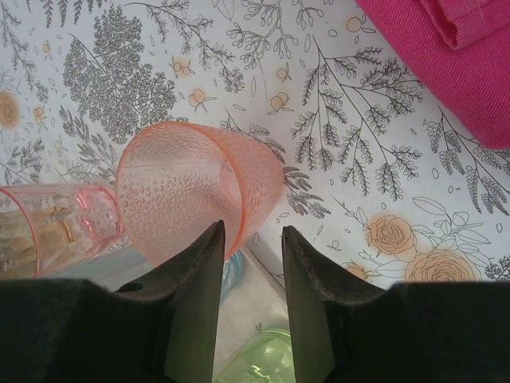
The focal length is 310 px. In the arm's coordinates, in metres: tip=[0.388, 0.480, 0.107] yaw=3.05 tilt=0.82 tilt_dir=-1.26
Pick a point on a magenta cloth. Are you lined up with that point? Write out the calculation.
Magenta cloth: pixel (468, 76)
Going straight down, the gripper lands at: (301, 202)
Gap right in the image ≈ 0.092 m
Gap up in the image ≈ 0.076 m
Image right, in the arm's axes = (cos(yaw), sin(yaw)) = (cos(3.05), sin(3.05)) = (-0.996, 0.091)
Image up, in the arm's axes = (-sin(yaw), cos(yaw)) = (-0.091, -0.996)
Move = gap right × image right + gap up × image up = 0.092 × (-0.996, 0.091) + 0.076 × (-0.091, -0.996) = (-0.099, -0.067) m
Target = tip + move = (0.388, 0.480) + (-0.099, -0.067) = (0.289, 0.413) m
Distance to move = √((-0.099)² + (-0.067)²) = 0.120 m
Lined up (within 0.02 m)? 0.120 ≥ 0.02, so no
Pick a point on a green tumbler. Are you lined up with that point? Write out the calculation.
Green tumbler: pixel (264, 361)
Going straight down, the gripper lands at: (301, 202)
Gap right in the image ≈ -0.028 m
Gap up in the image ≈ -0.135 m
Image right, in the arm's axes = (cos(yaw), sin(yaw)) = (cos(3.05), sin(3.05)) = (-0.996, 0.091)
Image up, in the arm's axes = (-sin(yaw), cos(yaw)) = (-0.091, -0.996)
Move = gap right × image right + gap up × image up = -0.028 × (-0.996, 0.091) + (-0.135) × (-0.091, -0.996) = (0.040, 0.132) m
Target = tip + move = (0.388, 0.480) + (0.040, 0.132) = (0.428, 0.612) m
Distance to move = √(0.040² + 0.132²) = 0.138 m
Lined up (within 0.02 m)? 0.138 ≥ 0.02, so no
